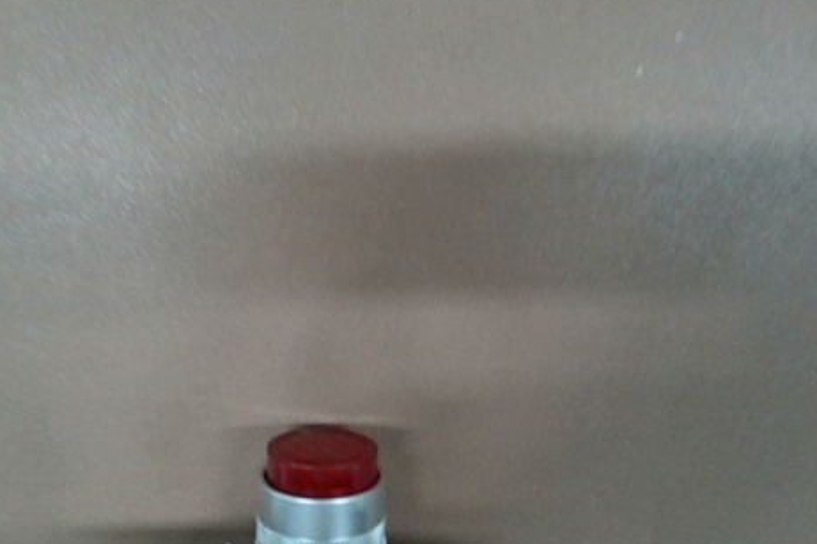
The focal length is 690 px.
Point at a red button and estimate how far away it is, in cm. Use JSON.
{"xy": [321, 461], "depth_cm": 13.6}
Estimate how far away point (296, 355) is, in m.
0.153
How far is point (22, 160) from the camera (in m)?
0.142
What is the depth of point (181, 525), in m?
0.163
